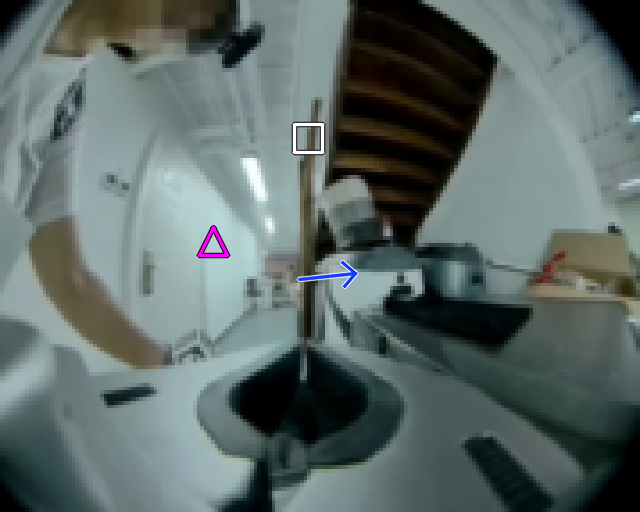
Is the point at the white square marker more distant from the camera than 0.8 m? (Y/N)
Y

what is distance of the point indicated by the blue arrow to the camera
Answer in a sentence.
It's 0.79 m away.

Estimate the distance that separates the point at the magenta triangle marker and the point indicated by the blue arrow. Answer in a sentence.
It comes to 2.03 m.

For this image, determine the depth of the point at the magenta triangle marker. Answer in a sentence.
I'd say 1.99 m.

